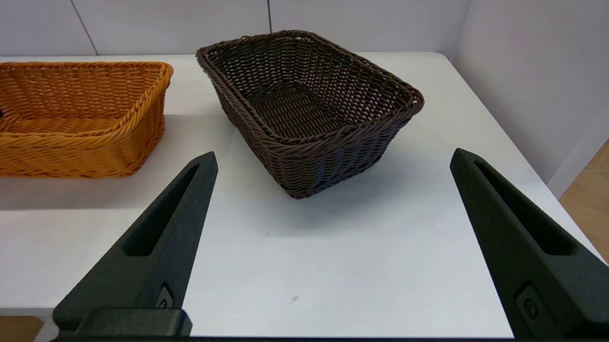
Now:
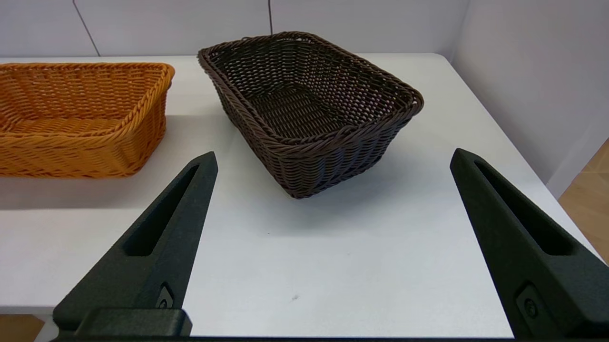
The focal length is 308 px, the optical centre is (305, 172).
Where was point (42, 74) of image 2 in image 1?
[39, 73]
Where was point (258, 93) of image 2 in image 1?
[257, 92]
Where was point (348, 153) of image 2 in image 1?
[348, 153]
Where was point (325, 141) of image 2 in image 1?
[325, 141]
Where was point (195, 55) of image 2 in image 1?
[193, 54]
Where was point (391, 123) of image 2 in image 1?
[391, 123]
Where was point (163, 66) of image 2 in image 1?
[162, 65]
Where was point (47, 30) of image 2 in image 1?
[45, 28]
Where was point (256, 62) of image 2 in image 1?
[255, 61]
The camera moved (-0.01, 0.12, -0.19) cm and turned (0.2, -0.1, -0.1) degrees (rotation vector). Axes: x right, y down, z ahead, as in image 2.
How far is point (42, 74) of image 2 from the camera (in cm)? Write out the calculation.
Same point in image 1: (39, 73)
Lens distortion: small
Without the rotation = (39, 73) rotated by (-0.2, 0.1, 0.1) degrees = (40, 74)
Disparity in x = 40 - 42 = -2 px, too small to triangulate
Depth ≈ 46.0 cm
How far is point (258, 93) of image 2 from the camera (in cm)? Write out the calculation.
Same point in image 1: (257, 92)
Lens distortion: small
Without the rotation = (257, 92) rotated by (-0.2, 0.1, 0.1) degrees = (258, 93)
Disparity in x = 258 - 258 = 0 px, too small to triangulate
Depth ≈ 53.1 cm
